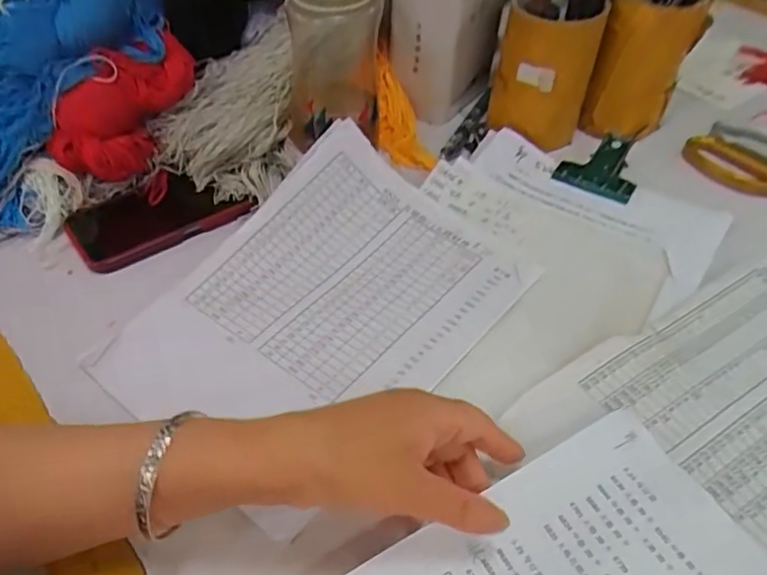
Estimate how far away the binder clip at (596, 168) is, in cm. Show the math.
Edges: (555, 180), (629, 180)
Actual size ≈ 6.7 cm
Apparent size = 629 − 555 = 74 px
Focal length ≈ 600 px
Distance from the camera = focal length × actual size / apparent size = 600 × 6.7 / 74 = 54.3 cm
